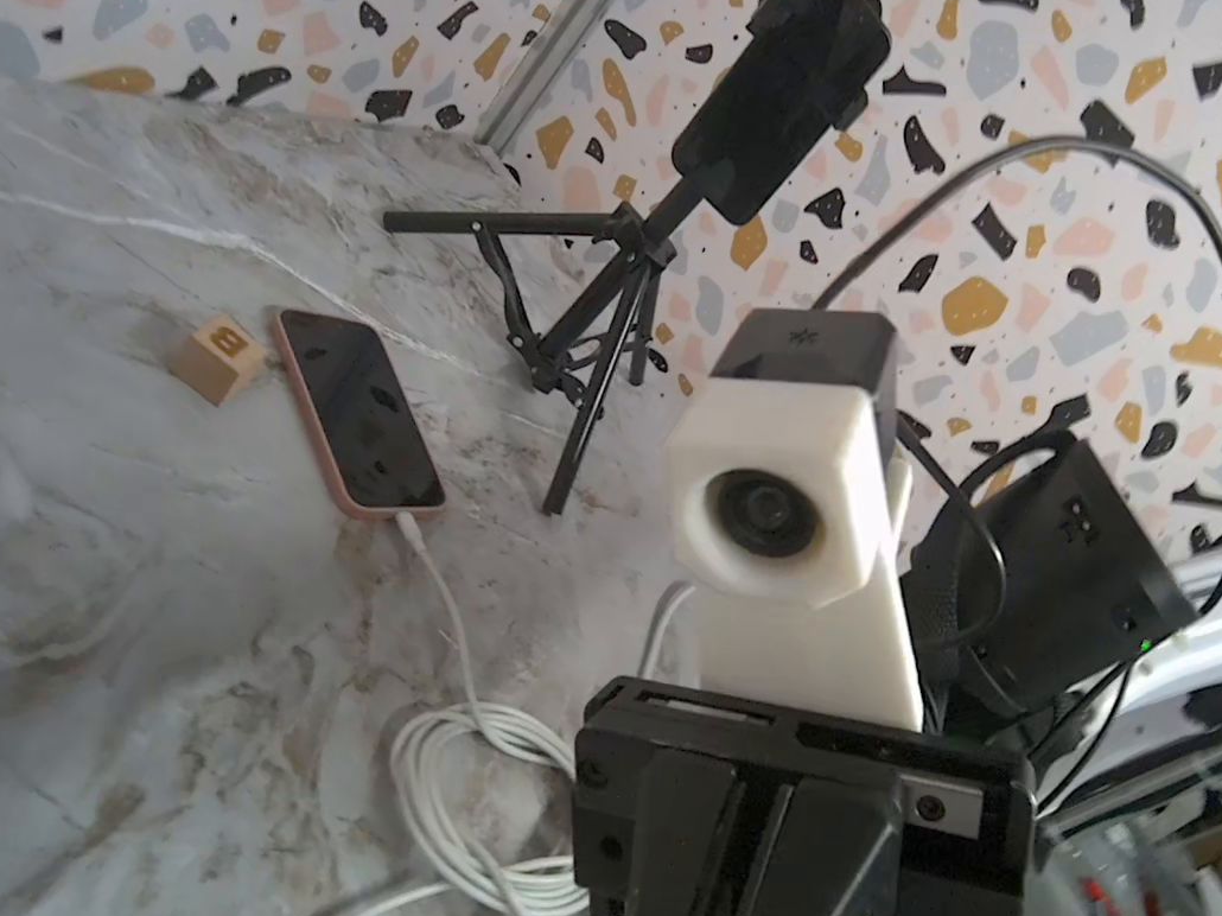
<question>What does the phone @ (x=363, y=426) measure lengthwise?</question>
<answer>5.7 in</answer>
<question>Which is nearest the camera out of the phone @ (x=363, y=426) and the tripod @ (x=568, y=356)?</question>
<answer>The phone</answer>
